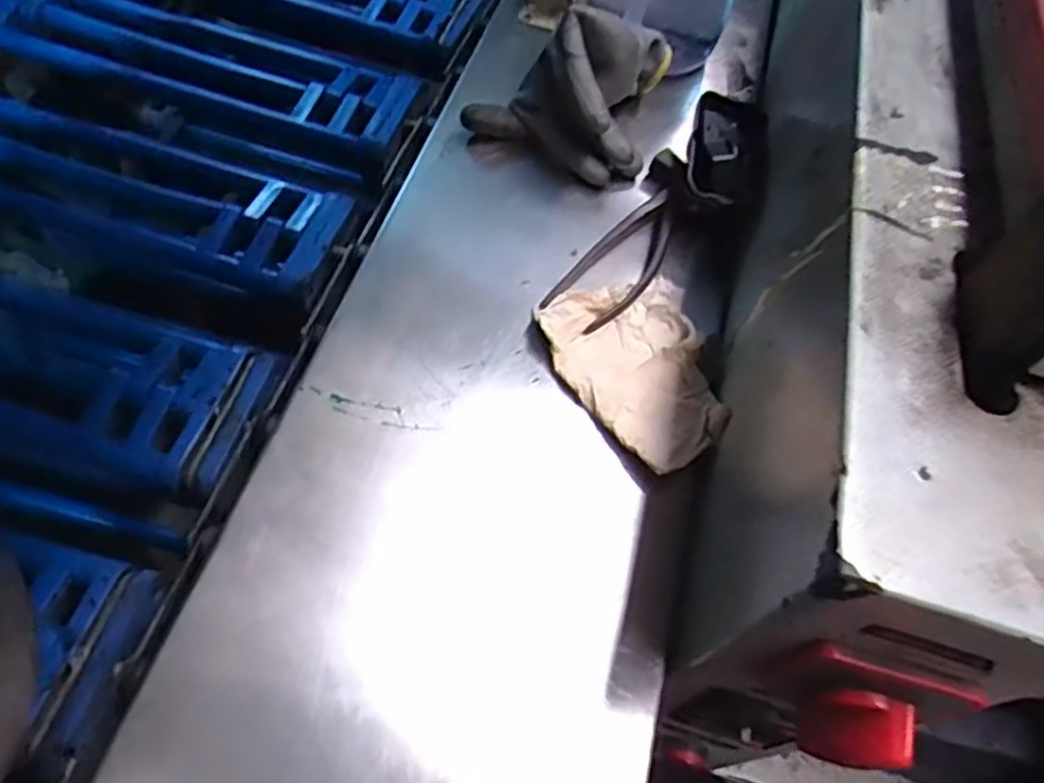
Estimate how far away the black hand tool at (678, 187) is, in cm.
48.0
